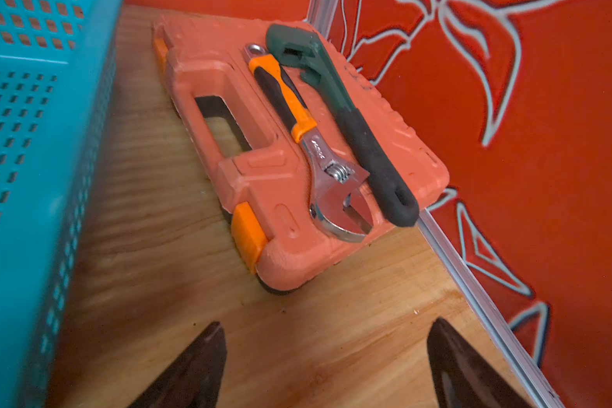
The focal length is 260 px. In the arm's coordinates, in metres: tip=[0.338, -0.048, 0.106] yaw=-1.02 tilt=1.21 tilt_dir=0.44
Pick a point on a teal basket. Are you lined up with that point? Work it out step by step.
Teal basket: at (40, 7)
Where the gripper would land if lowered vertically: (286, 375)
Error right in the picture: about -0.246 m
Error up in the picture: about 0.223 m
Picture right, in the arm's axes = (cos(yaw), sin(yaw)) = (cos(-1.02), sin(-1.02)) = (0.523, -0.852)
Picture up, in the arm's axes = (-sin(yaw), cos(yaw)) = (0.852, 0.523)
Move = error right * picture right + error up * picture up = -0.246 * (0.523, -0.852) + 0.223 * (0.852, 0.523) = (0.061, 0.326) m
Goal = tip + move = (0.338, -0.048) + (0.061, 0.326) = (0.399, 0.278) m
Distance to move = sqrt(0.061^2 + 0.326^2) = 0.332 m
Lined up (within 0.02 m)? 0.332 >= 0.02, so no
